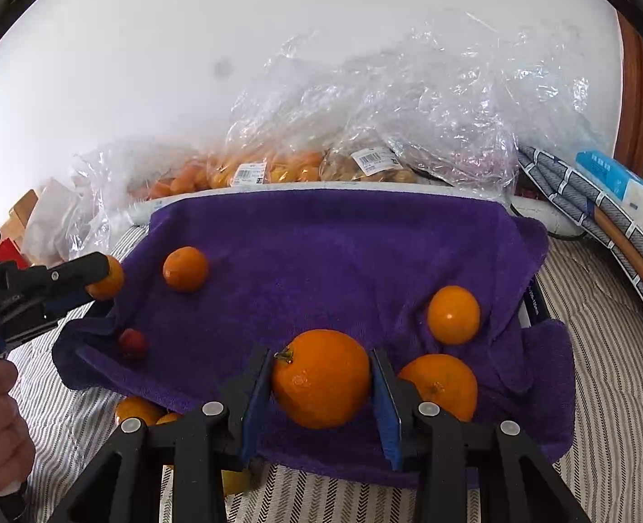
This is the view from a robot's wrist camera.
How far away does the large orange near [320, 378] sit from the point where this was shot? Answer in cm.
9.2
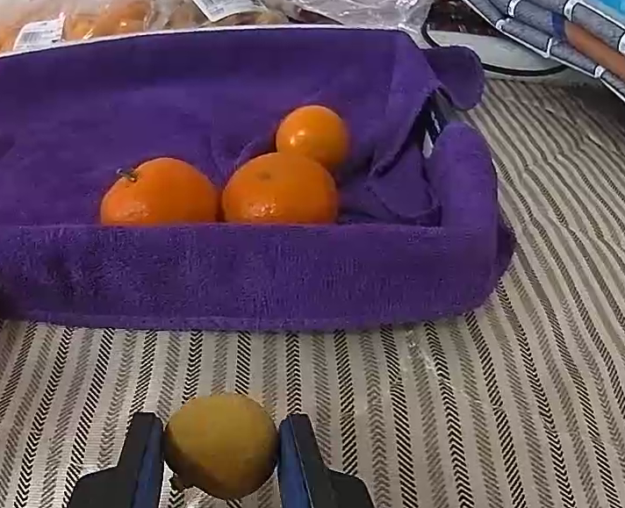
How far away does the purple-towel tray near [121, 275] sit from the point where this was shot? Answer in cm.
16.6
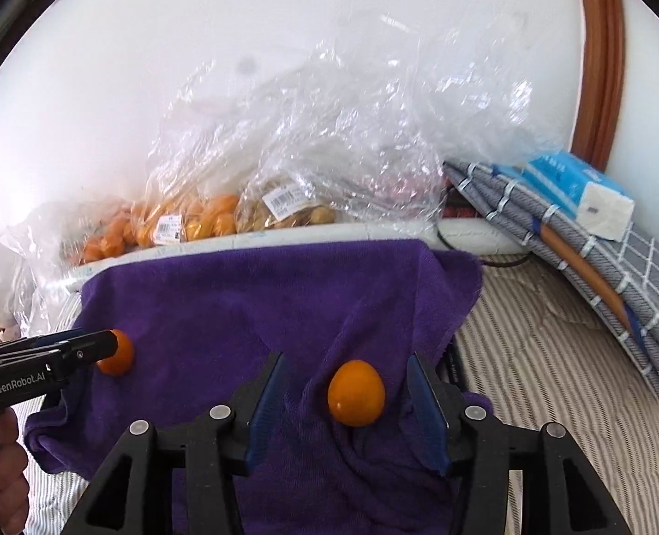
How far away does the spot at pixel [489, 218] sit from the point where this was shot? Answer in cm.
23.4
